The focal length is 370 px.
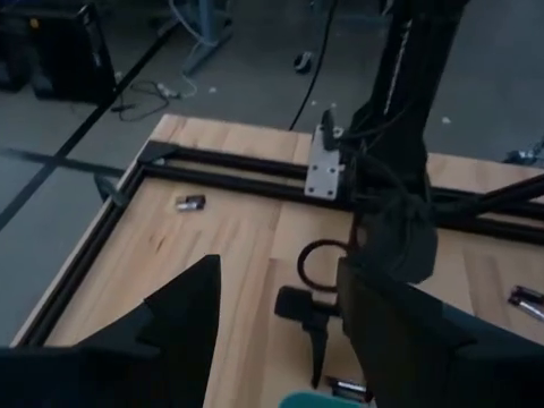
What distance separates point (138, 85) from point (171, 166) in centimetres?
194.5

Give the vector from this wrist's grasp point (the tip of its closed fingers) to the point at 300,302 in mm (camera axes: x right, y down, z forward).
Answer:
(30, 89, 301)

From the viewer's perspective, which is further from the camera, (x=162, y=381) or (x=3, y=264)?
(x=3, y=264)

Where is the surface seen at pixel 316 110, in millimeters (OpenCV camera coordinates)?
(258, -549, 2189)

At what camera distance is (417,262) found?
12.79 inches

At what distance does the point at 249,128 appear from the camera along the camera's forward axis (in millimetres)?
730

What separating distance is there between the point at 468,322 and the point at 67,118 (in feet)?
7.936

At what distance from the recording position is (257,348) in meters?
0.445

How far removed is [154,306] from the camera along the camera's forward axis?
2.75 inches

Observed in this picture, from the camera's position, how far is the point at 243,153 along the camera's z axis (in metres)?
0.679

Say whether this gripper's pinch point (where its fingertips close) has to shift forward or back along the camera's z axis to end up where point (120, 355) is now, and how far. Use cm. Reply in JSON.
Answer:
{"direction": "back", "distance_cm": 6.9}

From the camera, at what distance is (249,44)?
2.742 metres

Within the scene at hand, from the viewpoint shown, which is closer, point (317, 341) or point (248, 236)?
point (317, 341)

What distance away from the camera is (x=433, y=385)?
0.207ft

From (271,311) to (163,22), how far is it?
3.036 m

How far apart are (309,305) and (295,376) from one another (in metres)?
0.091

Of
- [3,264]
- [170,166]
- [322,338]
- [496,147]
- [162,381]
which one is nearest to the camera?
[162,381]

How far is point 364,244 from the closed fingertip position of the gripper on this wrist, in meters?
0.245

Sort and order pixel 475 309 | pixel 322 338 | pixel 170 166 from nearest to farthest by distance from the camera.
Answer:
1. pixel 322 338
2. pixel 475 309
3. pixel 170 166

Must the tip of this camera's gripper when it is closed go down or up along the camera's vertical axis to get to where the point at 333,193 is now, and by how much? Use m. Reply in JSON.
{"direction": "up", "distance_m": 0.037}

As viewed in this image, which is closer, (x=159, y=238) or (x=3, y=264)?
(x=159, y=238)

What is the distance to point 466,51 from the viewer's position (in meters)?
2.763

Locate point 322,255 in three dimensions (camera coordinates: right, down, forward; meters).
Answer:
(0.072, 0.075, 0.542)

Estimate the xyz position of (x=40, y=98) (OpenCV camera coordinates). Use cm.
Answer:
(-146.1, -66.9, 219.8)

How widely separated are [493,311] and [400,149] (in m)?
0.274

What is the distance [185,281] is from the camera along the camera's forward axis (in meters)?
0.084

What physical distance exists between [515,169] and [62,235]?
1.585 metres
